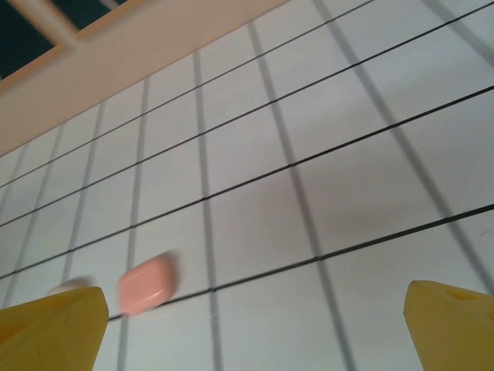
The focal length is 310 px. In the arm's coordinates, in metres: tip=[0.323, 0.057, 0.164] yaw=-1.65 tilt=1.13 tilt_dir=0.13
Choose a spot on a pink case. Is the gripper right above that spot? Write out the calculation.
Pink case: pixel (147, 284)
Spot straight below the gripper: (345, 359)
Gap right in the picture: about -0.167 m
Gap up in the picture: about 0.069 m
Picture right, in the arm's axes = (cos(yaw), sin(yaw)) = (cos(-1.65), sin(-1.65)) = (-0.079, -0.997)
Picture up, in the arm's axes = (-sin(yaw), cos(yaw)) = (0.997, -0.079)
Move = gap right * picture right + gap up * picture up = -0.167 * (-0.079, -0.997) + 0.069 * (0.997, -0.079) = (0.082, 0.161) m
Target = tip + move = (0.323, 0.057) + (0.082, 0.161) = (0.405, 0.218) m
Length of the move = sqrt(0.082^2 + 0.161^2) = 0.181 m
Lined up (within 0.02 m)? 0.181 >= 0.02, so no
